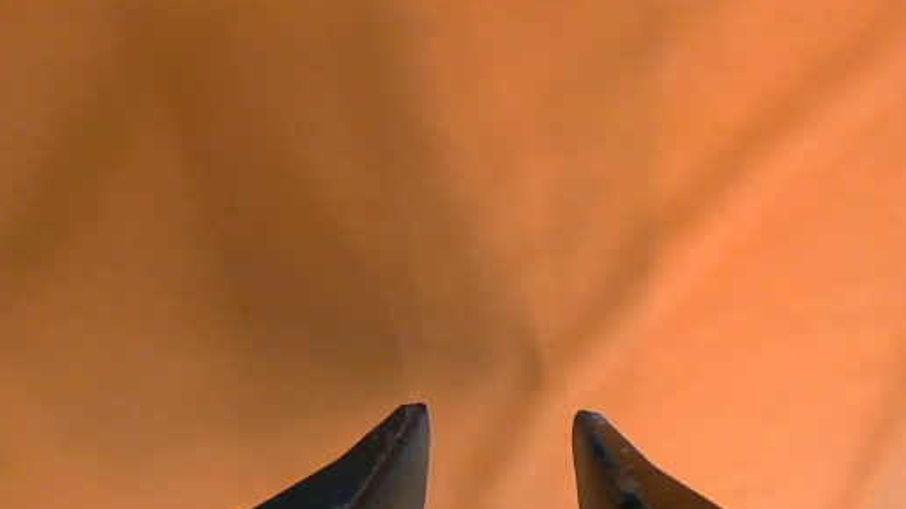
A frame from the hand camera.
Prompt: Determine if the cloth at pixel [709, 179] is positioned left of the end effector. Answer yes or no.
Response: no

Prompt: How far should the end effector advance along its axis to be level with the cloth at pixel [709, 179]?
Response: Roughly 5.1 centimeters.

